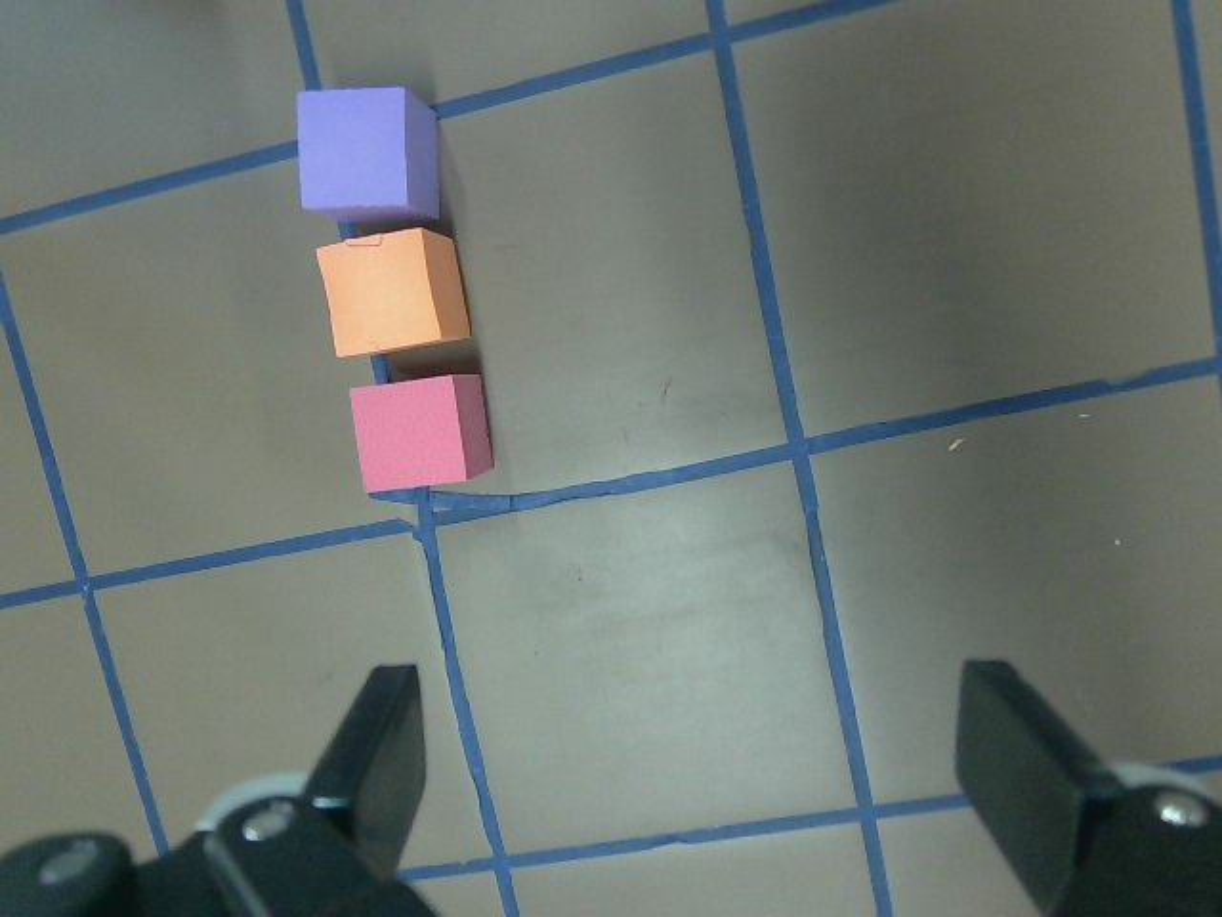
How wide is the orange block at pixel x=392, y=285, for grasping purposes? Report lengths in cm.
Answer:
approx. 7.3 cm
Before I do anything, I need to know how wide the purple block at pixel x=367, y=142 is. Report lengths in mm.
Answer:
approx. 75 mm
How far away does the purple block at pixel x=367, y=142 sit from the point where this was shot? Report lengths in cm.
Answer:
approx. 46.5 cm
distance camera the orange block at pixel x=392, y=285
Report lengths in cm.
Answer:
approx. 48.0 cm
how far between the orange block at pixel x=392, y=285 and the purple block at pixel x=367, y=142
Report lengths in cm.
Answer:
approx. 7.4 cm
